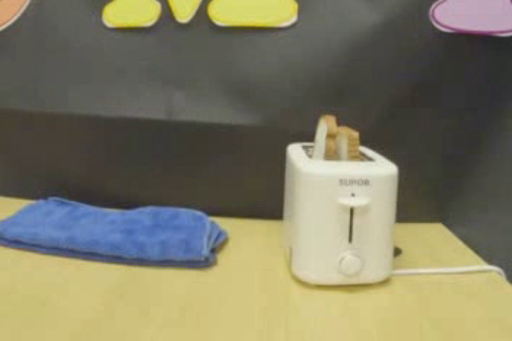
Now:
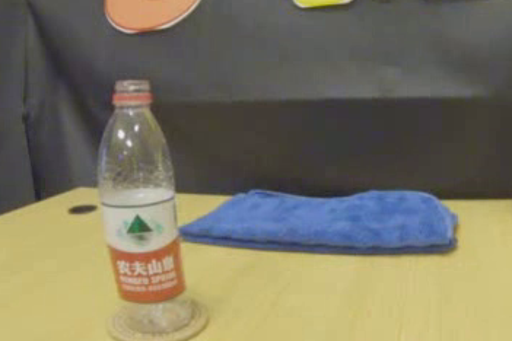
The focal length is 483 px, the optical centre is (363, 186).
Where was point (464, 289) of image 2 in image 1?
[213, 302]
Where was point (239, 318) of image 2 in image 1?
[14, 314]
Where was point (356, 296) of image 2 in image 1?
[105, 306]
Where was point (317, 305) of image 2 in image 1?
[71, 311]
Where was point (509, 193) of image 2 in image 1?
[279, 215]
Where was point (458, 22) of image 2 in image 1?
[245, 53]
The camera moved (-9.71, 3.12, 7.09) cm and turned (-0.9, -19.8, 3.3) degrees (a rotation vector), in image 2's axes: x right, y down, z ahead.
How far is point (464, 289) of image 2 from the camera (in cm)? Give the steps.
Same point in image 1: (213, 302)
Lens distortion: too large to triangulate
Depth by eye ≈ 47.4 cm
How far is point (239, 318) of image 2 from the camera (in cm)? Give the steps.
Same point in image 1: (14, 314)
Lens distortion: too large to triangulate
Depth by eye ≈ 41.8 cm
